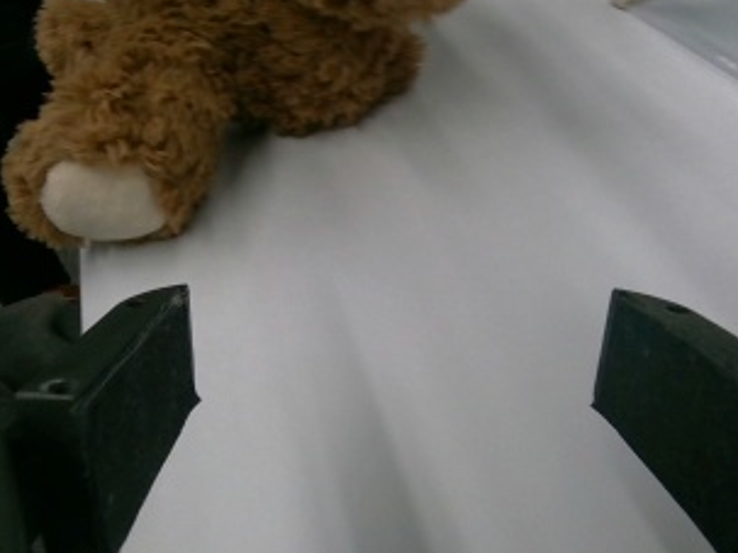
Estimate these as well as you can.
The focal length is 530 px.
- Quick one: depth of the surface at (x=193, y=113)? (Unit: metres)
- About 0.208 metres
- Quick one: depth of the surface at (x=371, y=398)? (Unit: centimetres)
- About 17.2 centimetres
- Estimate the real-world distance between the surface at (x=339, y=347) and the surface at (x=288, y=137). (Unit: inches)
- About 4.8 inches
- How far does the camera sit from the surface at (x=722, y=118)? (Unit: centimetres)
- About 22.1 centimetres
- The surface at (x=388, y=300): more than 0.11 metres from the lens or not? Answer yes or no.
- Yes
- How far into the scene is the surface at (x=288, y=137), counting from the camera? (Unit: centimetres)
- About 25.8 centimetres
